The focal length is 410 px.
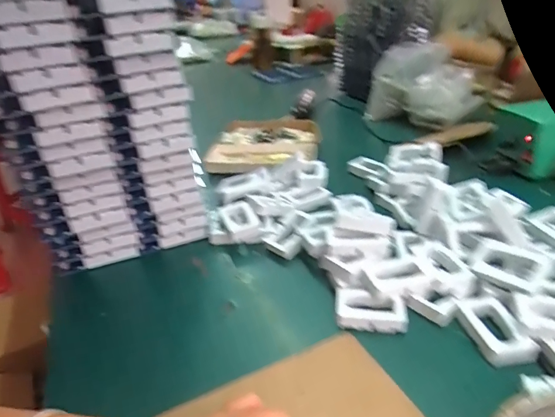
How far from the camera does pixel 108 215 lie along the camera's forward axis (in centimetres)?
47.7

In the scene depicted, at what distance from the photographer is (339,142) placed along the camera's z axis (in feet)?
3.256

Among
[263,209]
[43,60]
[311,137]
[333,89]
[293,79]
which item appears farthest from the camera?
[293,79]

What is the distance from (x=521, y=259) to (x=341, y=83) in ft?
2.802

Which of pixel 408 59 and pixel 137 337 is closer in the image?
pixel 137 337

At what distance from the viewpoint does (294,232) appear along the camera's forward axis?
49.1 cm

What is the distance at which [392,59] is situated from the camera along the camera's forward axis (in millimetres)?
850

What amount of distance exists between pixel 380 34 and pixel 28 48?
748mm

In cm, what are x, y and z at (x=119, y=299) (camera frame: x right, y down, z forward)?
(-18.4, 10.6, 48.3)

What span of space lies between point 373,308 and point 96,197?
319 mm

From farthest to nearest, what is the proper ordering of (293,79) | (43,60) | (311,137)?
(293,79)
(311,137)
(43,60)

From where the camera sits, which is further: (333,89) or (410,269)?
(333,89)

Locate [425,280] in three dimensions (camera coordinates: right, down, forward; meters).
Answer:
(0.145, 0.071, 0.406)

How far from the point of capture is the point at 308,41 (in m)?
1.562

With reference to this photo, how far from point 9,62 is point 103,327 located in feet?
0.924

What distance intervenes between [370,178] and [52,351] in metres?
0.479

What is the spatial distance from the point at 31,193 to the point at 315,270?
0.327 m

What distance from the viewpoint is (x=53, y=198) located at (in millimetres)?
453

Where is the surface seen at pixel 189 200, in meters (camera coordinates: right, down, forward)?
(-0.109, -0.010, 0.515)

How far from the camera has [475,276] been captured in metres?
0.410

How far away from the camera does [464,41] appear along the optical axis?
1231mm

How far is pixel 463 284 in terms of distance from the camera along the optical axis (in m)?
0.409

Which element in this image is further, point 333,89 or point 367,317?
point 333,89
